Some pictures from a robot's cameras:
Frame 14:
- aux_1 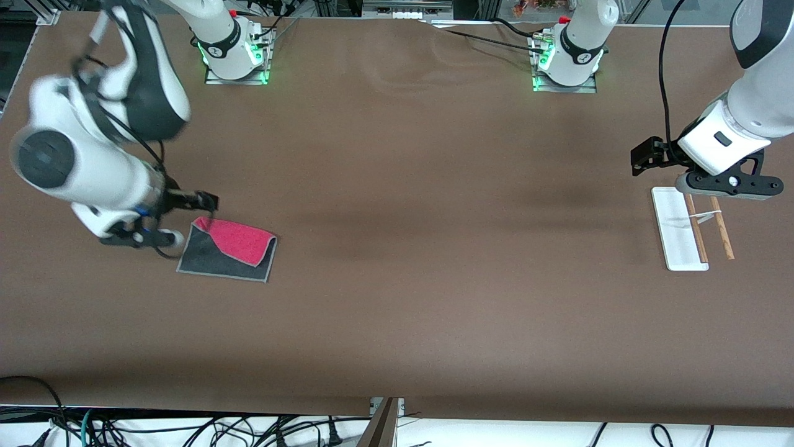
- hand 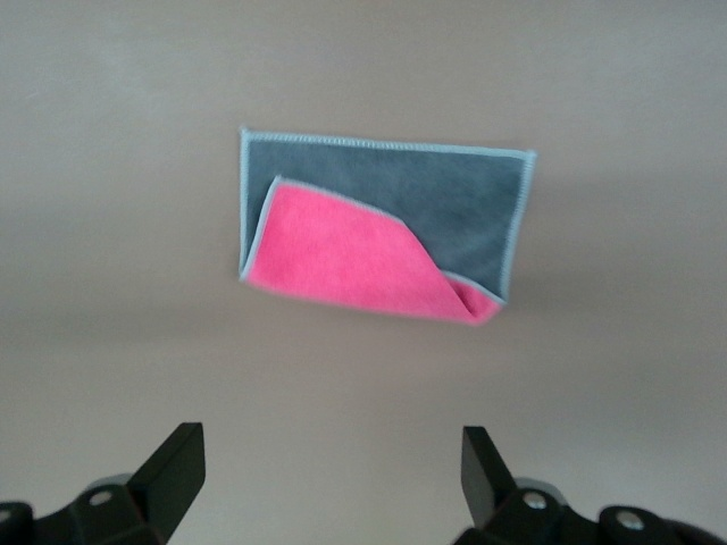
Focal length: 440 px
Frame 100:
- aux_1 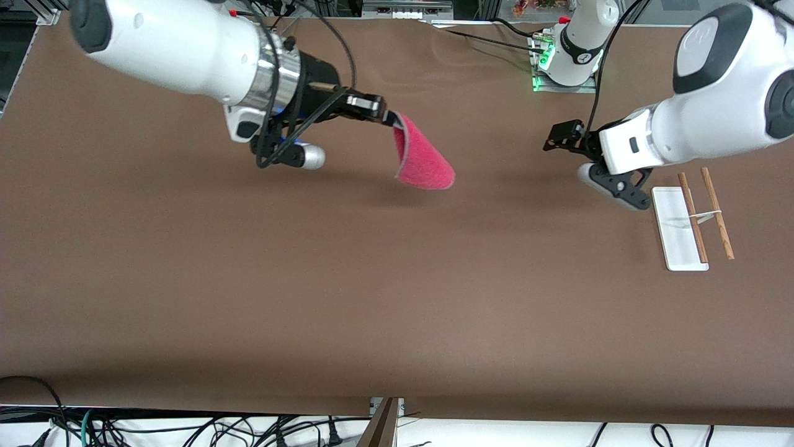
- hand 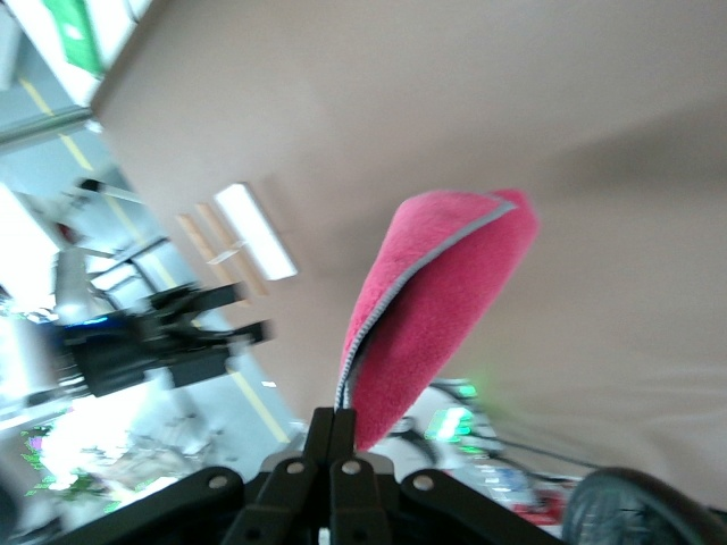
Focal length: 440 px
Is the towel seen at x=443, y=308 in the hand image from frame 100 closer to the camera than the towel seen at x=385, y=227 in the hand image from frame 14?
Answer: Yes.
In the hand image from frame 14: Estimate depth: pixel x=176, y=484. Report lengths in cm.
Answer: 12.7
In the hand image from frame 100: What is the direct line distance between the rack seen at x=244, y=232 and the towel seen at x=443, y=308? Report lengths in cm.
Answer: 92.9
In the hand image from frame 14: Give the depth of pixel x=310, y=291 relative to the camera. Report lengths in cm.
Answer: 39.4
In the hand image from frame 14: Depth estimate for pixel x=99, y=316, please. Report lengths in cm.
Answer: 39.5
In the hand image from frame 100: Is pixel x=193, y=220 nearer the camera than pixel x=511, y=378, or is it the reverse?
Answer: pixel x=511, y=378
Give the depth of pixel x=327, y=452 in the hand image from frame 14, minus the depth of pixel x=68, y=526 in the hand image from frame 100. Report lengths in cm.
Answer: 17.8
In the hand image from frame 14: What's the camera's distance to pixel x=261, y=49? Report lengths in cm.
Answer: 33.7
